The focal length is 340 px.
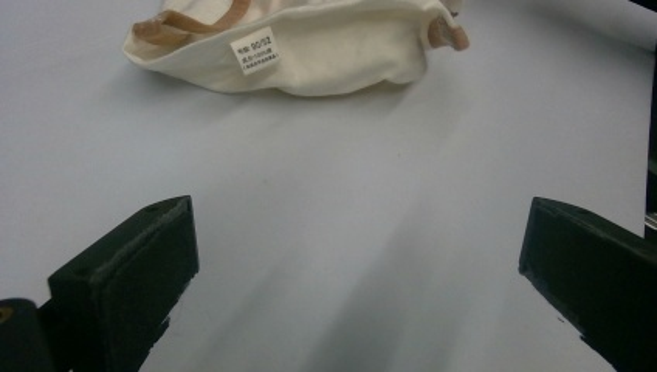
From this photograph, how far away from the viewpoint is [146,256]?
0.064m

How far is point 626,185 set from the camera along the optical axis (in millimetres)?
207

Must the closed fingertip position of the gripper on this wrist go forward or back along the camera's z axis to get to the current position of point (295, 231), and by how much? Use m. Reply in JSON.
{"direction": "forward", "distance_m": 0.034}

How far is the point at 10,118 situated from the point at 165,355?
0.133 m

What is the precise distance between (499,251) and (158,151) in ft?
0.558

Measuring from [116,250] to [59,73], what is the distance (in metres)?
0.169

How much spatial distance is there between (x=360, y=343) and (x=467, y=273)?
60 mm

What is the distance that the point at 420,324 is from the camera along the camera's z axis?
5.33 inches

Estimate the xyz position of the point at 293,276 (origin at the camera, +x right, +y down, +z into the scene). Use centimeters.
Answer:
(-1.4, 3.7, 13.6)

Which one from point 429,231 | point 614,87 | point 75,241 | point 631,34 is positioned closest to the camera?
point 75,241

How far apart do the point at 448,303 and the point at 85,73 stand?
213mm

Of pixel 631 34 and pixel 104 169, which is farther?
pixel 631 34

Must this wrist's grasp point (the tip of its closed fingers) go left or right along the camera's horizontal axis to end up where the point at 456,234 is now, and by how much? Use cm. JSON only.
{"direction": "right", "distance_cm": 5.2}

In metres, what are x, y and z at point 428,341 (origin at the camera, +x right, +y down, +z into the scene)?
(0.039, 0.061, 0.132)

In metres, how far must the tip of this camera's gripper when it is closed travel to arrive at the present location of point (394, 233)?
0.051

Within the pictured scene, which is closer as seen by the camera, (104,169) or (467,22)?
(104,169)

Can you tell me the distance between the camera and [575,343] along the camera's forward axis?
5.64 inches

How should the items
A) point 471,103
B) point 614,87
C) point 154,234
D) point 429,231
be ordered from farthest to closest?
point 614,87
point 471,103
point 429,231
point 154,234

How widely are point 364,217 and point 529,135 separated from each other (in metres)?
0.137

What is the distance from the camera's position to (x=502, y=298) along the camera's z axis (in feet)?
0.488

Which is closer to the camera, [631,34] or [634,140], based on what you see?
[634,140]

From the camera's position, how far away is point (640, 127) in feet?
0.808

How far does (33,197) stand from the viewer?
5.29 inches

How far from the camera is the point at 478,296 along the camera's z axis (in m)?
0.147

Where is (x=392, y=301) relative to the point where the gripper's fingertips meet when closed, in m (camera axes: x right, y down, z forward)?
(0.017, 0.040, 0.025)

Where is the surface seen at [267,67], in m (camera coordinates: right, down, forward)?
(-0.032, -0.062, 0.176)

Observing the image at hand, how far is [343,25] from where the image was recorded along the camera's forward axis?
6.87 inches
